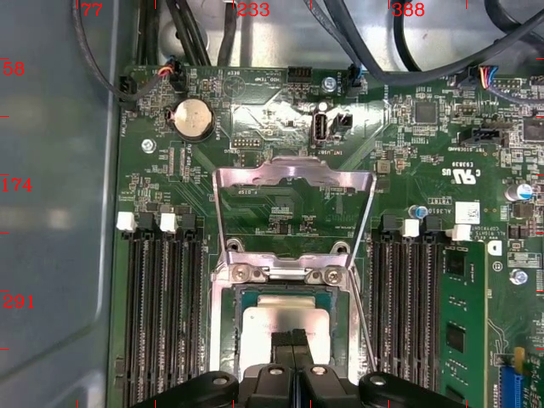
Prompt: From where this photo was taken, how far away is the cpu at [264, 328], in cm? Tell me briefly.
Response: Maybe 16.4 cm.

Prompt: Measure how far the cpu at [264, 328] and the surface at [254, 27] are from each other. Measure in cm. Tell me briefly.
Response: 16.7 cm

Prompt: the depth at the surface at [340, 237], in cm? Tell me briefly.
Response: 17.5 cm from the camera.

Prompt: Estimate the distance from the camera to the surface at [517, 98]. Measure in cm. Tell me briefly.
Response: I'd say 16.4 cm.

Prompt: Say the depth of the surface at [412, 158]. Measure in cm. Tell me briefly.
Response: Depth: 17.7 cm.

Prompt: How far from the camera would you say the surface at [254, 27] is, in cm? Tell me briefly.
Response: The camera is 19.6 cm from the surface at [254, 27].

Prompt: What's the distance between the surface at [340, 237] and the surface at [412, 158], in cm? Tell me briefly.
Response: 5.7 cm or so.

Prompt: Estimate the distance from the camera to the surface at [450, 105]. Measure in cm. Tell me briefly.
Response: I'd say 17.9 cm.

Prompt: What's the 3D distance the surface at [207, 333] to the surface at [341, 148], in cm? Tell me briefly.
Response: Roughly 11.8 cm.

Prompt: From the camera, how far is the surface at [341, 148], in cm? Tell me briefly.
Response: 17.8 cm.

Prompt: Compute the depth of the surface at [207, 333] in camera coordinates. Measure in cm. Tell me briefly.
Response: Estimated at 17.1 cm.

